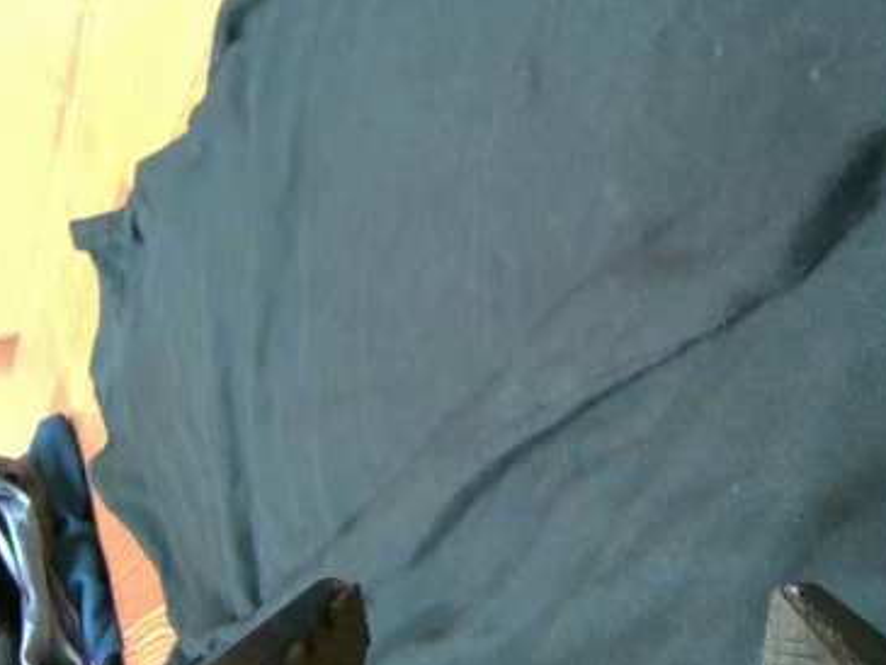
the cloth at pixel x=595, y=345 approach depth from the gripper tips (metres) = 0.108
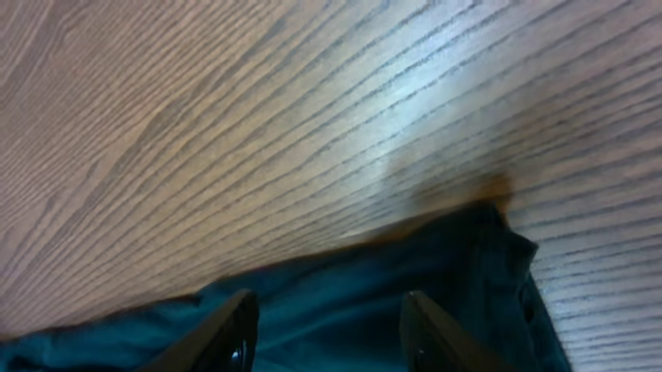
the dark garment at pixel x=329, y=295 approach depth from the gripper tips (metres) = 0.072
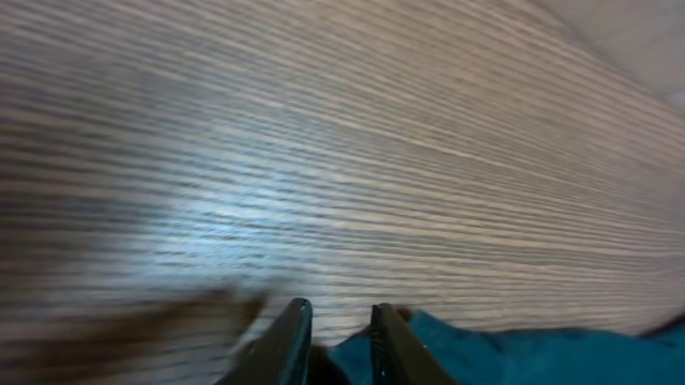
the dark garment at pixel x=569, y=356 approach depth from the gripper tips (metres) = 0.074
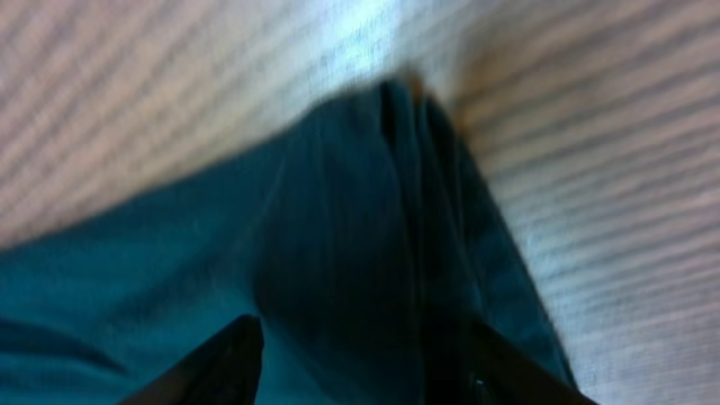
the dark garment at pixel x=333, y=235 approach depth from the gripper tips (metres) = 0.039
